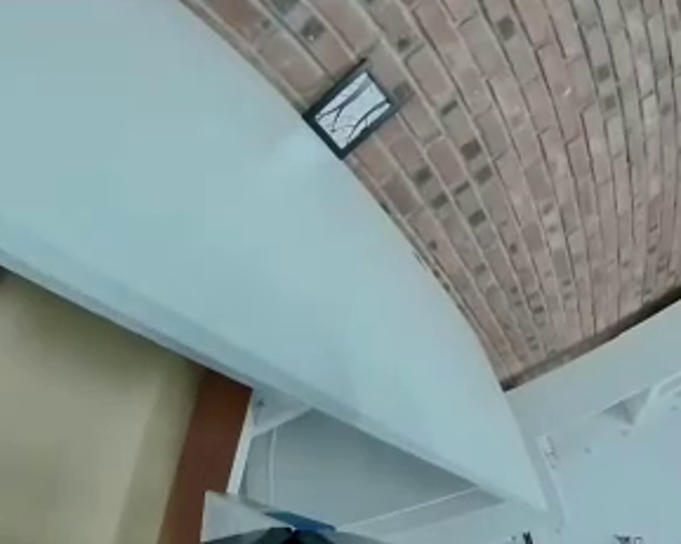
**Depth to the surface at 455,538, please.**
120.7 cm

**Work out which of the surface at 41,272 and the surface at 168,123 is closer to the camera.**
the surface at 41,272

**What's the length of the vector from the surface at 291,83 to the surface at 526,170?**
57.5 cm

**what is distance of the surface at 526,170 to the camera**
84.2 cm

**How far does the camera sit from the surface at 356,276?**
35.6 cm

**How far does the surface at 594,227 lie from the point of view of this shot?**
100.4 cm

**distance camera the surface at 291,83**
62.6 cm

